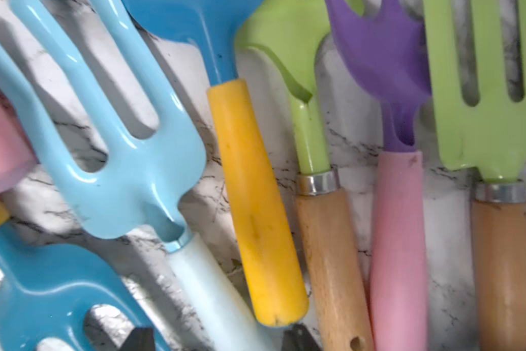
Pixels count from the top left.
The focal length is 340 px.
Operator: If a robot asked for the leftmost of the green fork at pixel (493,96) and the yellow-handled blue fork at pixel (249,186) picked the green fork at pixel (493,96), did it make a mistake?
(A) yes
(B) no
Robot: A
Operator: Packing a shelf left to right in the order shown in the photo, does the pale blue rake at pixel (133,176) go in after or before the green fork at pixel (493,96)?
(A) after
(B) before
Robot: B
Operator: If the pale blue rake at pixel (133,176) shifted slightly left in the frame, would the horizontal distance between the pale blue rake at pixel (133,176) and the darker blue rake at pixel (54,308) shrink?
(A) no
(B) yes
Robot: B
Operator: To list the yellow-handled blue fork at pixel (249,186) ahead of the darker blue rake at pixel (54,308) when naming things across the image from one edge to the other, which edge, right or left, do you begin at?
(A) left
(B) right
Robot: B
